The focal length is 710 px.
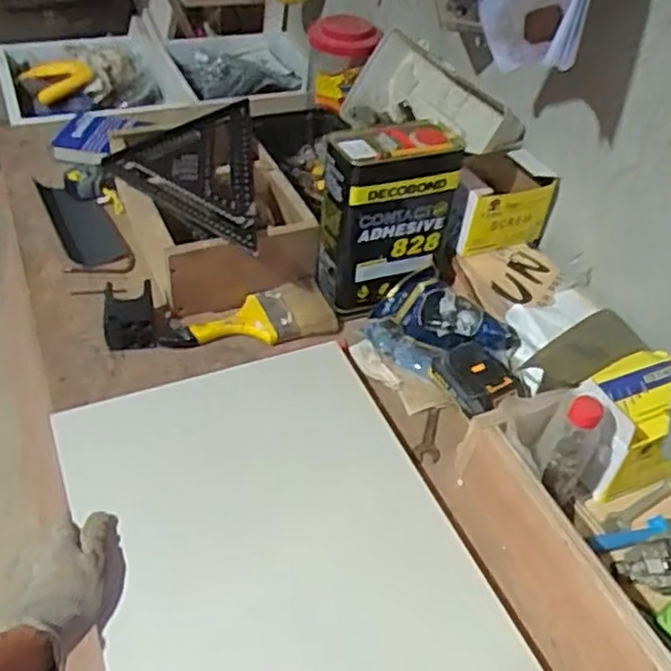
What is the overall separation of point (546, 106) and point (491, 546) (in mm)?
600

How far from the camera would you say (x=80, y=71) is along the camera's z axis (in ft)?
5.006

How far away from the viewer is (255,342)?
0.954 m

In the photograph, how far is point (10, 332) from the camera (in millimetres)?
2083

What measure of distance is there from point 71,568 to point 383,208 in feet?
1.806

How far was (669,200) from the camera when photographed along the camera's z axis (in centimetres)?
84.4

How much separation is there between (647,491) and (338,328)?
1.434 feet

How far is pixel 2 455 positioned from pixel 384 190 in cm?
139.8

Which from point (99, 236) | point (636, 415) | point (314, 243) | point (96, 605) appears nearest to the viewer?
point (96, 605)

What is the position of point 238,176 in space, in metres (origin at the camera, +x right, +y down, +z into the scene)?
(-0.145, -0.238, 1.057)

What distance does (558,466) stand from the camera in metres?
0.728

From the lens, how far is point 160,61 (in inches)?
66.72

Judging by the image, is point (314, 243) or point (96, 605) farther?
point (314, 243)

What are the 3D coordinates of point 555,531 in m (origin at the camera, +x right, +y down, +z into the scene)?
(0.218, 0.194, 0.695)

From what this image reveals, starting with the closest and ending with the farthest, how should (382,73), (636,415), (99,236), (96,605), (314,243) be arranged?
(96,605) < (636,415) < (314,243) < (99,236) < (382,73)

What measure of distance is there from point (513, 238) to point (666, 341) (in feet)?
0.861

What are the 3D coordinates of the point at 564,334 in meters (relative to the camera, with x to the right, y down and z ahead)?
(0.294, -0.001, 0.905)

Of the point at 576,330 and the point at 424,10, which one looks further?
the point at 424,10

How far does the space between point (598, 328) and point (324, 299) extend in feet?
1.198

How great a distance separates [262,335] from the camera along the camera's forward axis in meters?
0.959

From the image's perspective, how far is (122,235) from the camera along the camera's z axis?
1.134 m

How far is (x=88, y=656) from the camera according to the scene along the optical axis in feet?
4.302

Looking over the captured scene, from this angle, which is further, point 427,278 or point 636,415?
point 427,278
